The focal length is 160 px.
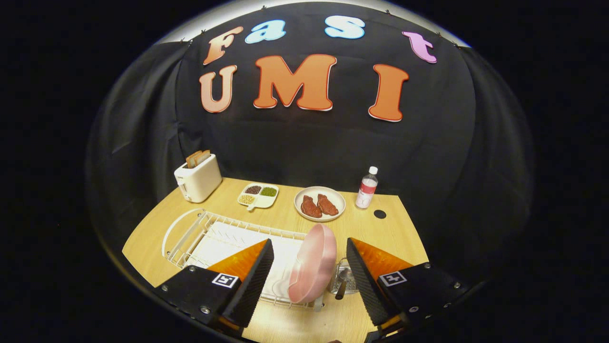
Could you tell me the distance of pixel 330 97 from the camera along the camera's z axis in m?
0.513

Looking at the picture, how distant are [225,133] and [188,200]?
41.4cm

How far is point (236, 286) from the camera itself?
0.060m

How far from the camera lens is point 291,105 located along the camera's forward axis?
0.553 meters

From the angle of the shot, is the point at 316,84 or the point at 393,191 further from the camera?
the point at 393,191

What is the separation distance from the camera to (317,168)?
68.5 cm

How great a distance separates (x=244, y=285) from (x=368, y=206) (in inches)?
22.39

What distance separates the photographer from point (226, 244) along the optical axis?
0.366m

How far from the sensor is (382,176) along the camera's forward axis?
0.654 m

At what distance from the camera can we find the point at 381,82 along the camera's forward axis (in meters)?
0.438

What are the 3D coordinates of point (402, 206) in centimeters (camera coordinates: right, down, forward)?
(38.8, 13.7, 55.6)

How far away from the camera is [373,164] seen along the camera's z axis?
2.068ft

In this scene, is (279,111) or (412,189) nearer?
(279,111)

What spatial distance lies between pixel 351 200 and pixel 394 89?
1.779ft

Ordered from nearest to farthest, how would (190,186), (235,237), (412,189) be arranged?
(235,237) → (190,186) → (412,189)

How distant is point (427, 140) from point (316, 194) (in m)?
0.565

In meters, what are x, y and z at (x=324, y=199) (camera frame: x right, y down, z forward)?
(0.059, 0.093, 0.579)
